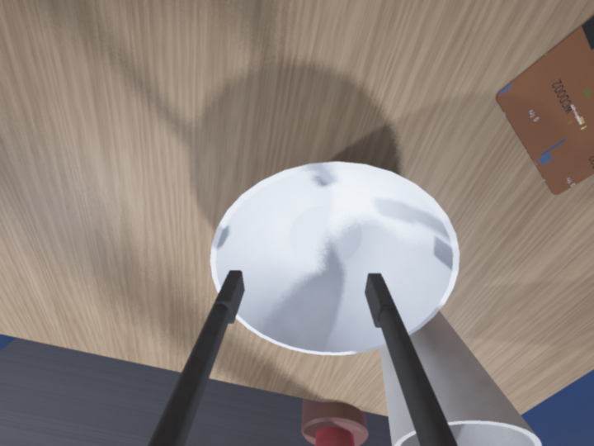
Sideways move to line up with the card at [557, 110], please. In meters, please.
The horizontal offset in the image from the tool tip to the card at [557, 110] is 0.14 meters to the right.
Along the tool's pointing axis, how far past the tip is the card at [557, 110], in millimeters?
The forward distance from the fingertips along the gripper's pointing direction to the card at [557, 110] is 59 millimeters.
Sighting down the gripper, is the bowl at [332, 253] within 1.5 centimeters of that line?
no
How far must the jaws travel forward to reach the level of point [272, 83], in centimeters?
Only counting the approach direction, point [272, 83] is forward of the fingertip plane by 7 centimeters.
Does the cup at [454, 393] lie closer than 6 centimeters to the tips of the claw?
no
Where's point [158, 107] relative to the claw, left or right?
Measured against the claw, point [158, 107] lies left.
